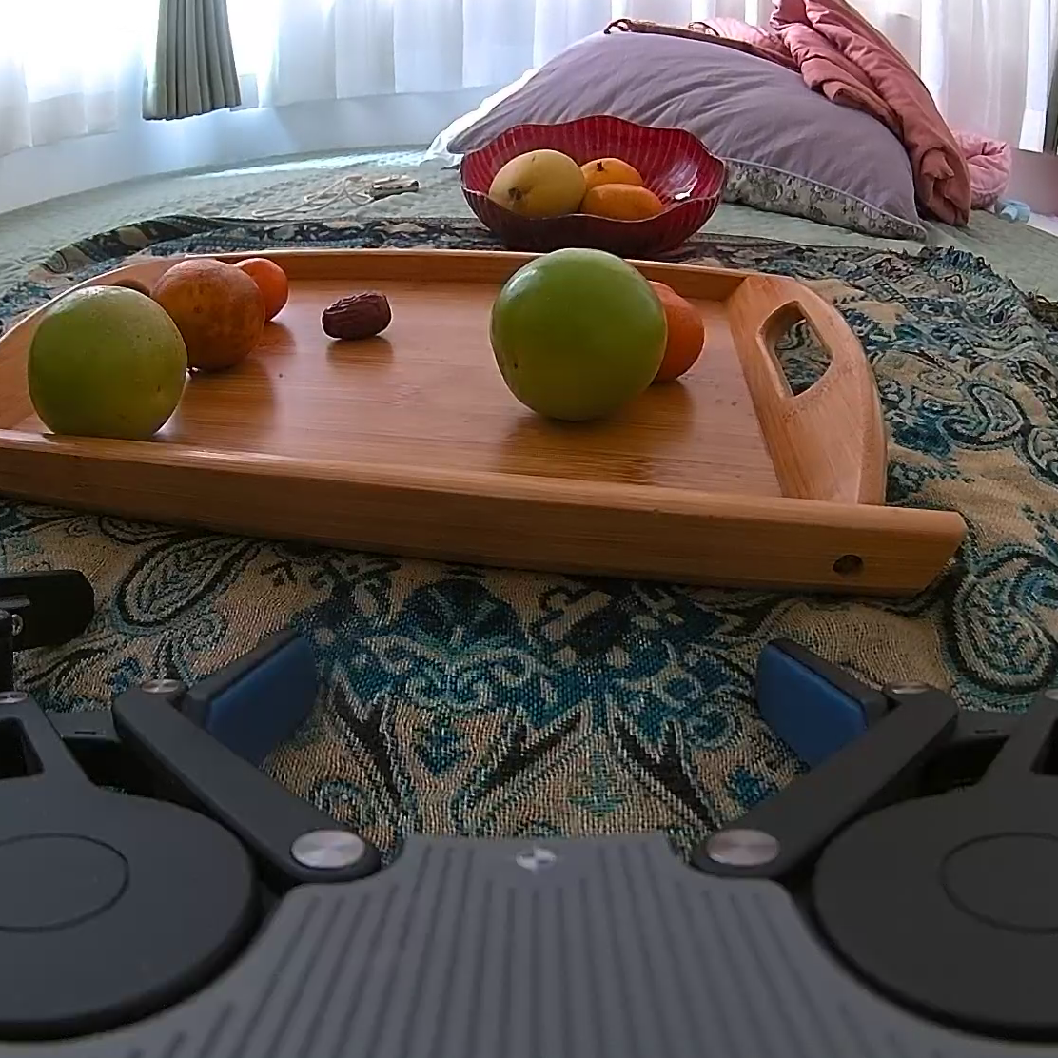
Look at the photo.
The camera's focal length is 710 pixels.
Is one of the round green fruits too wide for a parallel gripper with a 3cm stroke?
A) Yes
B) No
A

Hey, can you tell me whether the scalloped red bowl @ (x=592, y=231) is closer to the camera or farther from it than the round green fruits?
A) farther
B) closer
A

